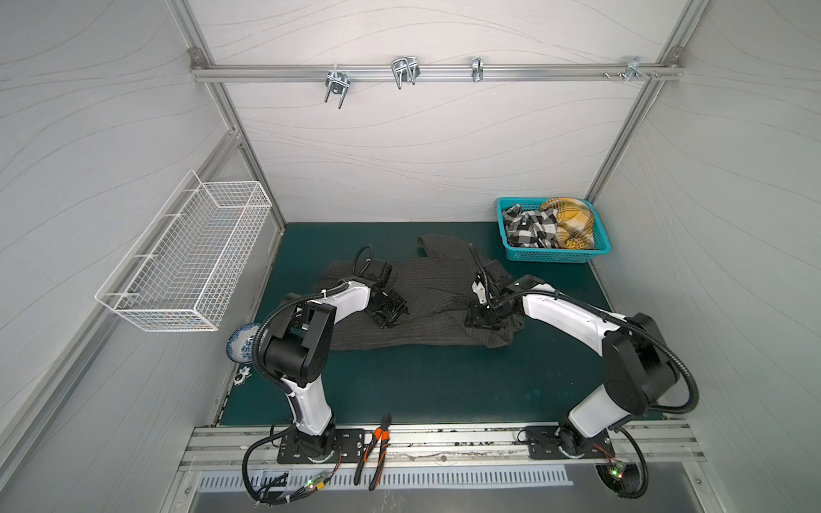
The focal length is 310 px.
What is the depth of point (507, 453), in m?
0.74
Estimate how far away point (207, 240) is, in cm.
75.7
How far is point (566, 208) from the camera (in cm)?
110.9
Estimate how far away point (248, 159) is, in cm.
101.9
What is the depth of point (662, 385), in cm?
46.3
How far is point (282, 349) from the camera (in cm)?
49.8
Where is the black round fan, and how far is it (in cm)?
(624, 479), 73.5 cm
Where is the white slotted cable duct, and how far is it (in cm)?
(455, 477), 71.4 cm
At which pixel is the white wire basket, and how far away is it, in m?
(192, 257), 0.720 m
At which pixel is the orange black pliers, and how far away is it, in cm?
(382, 431), 76.0 cm
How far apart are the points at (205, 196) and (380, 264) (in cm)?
47.0
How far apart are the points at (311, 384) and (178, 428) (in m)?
0.48
